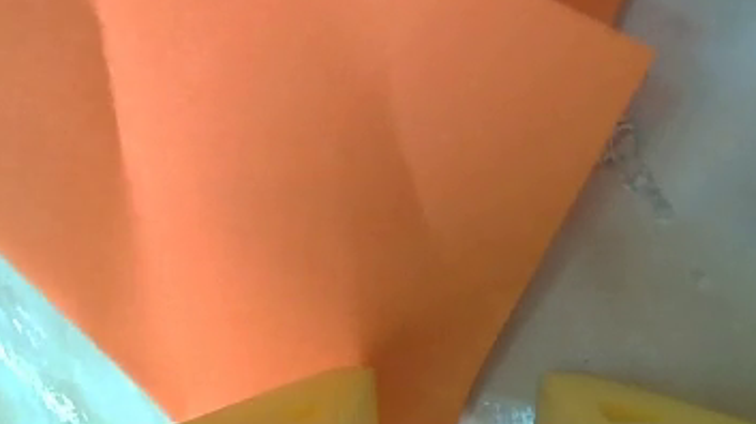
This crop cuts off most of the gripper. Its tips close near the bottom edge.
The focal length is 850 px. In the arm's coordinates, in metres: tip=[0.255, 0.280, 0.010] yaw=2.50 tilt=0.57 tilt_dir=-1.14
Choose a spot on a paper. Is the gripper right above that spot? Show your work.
Paper: pixel (279, 142)
Where the gripper would land: (468, 402)
Error right in the image: about -0.021 m
Error up in the image: about 0.028 m
Image right, in the arm's axes = (cos(yaw), sin(yaw)) = (cos(2.50), sin(2.50)) = (-0.801, 0.598)
Image up, in the arm's axes = (-sin(yaw), cos(yaw)) = (-0.598, -0.801)
Move = error right * image right + error up * image up = -0.021 * (-0.801, 0.598) + 0.028 * (-0.598, -0.801) = (0.000, -0.035) m
New position = tip + move = (0.255, 0.280) + (0.000, -0.035) = (0.255, 0.245) m
Length of the move = sqrt(0.000^2 + (-0.035)^2) = 0.035 m
Lined up (within 0.02 m)? 0.035 >= 0.02, so no
